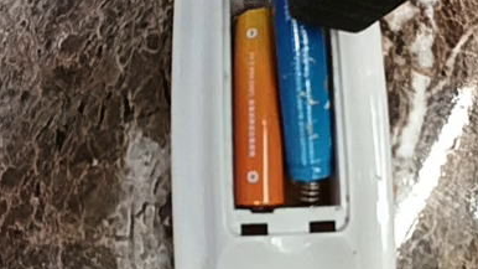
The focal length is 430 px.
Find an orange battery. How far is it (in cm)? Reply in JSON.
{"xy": [256, 103], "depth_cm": 8.7}
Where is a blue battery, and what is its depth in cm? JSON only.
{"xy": [302, 61], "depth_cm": 8.6}
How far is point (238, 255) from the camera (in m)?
0.081
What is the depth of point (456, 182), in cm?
10.8
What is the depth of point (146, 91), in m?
0.105
